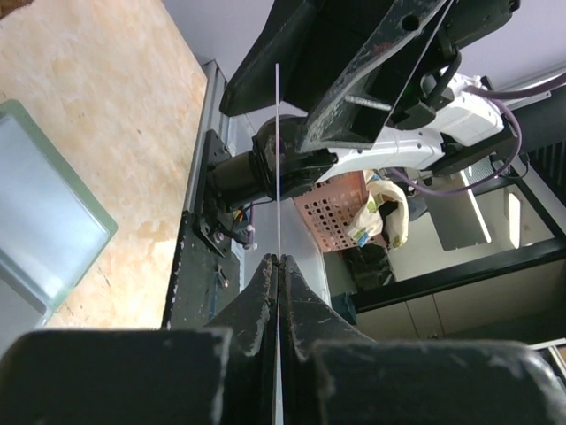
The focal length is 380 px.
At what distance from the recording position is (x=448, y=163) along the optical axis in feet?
1.771

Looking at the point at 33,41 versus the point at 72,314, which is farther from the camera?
the point at 33,41

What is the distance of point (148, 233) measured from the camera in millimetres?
338

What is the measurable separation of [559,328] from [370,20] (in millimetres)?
4658

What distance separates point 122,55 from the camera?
0.395 metres

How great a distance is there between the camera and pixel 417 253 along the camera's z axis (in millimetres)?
5093

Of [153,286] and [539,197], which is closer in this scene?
[153,286]

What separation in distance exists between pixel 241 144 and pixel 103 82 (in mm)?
350

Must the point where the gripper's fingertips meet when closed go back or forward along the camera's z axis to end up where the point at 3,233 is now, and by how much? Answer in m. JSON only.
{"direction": "forward", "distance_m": 0.047}

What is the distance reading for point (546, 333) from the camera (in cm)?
379.6

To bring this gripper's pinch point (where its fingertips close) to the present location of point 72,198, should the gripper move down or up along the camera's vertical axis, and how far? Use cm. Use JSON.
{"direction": "up", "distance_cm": 2.8}

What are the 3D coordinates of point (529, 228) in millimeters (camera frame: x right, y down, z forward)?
(3065, 203, 4751)

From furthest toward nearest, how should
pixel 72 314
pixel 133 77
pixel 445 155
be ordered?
1. pixel 445 155
2. pixel 133 77
3. pixel 72 314

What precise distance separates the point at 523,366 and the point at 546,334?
4.717 metres

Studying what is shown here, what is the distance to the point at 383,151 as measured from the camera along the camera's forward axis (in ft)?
1.592

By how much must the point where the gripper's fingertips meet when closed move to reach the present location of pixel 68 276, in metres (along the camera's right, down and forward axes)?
(-0.127, 0.019, 0.077)

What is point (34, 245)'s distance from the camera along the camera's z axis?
0.213m

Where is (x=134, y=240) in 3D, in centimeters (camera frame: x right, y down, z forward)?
(-12.4, 2.3, 31.8)

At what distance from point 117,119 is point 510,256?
16.294 ft

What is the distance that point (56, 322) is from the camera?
0.730ft

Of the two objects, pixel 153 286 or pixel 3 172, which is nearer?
pixel 3 172

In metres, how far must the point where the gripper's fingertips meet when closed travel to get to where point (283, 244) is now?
0.584

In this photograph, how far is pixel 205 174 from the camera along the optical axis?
473 millimetres

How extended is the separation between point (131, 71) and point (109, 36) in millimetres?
38

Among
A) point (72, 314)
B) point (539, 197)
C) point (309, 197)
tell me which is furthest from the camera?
point (539, 197)

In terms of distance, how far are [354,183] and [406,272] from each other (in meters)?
4.478

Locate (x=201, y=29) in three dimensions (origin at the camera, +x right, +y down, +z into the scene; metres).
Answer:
(-0.144, -0.320, 0.664)
